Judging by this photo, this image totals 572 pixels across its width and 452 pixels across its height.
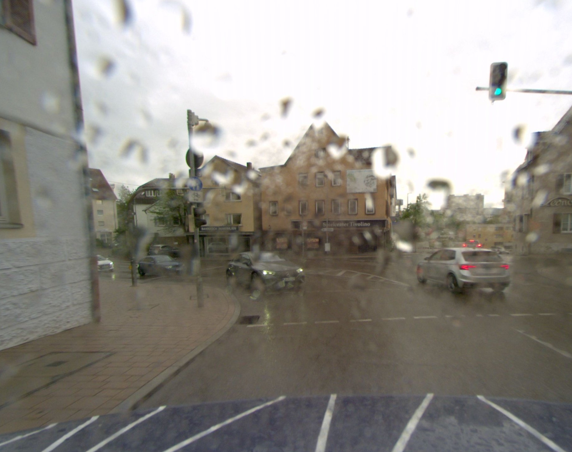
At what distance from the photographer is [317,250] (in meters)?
30.5

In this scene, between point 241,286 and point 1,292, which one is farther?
point 241,286

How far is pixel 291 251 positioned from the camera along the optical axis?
3188 cm

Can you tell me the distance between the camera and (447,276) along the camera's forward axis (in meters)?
8.36

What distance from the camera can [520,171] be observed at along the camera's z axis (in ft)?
81.4

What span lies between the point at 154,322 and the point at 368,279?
9.21 metres

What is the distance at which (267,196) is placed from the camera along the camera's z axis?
3263 centimetres

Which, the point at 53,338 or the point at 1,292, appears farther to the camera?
the point at 53,338

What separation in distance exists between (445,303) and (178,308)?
25.3 ft

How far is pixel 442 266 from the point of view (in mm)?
8874

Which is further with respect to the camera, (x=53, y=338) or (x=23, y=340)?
(x=53, y=338)

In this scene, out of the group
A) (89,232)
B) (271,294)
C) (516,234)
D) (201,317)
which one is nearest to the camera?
(89,232)

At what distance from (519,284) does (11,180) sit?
1077cm

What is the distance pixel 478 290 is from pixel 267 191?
89.3ft

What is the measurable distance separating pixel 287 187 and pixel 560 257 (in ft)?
83.0

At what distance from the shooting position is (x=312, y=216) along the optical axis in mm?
30532

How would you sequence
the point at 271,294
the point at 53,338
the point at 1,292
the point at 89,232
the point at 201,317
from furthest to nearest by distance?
the point at 271,294 → the point at 201,317 → the point at 89,232 → the point at 53,338 → the point at 1,292

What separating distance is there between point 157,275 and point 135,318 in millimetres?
15593

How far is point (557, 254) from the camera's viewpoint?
20358mm

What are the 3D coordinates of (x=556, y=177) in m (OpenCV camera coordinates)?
(22.47, -4.12, 20.59)

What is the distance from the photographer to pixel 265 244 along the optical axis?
32.9 meters

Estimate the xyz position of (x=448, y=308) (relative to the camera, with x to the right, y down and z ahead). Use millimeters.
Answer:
(4305, 2160, 6751)

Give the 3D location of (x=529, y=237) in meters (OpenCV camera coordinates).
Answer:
(22.18, 0.94, 22.55)
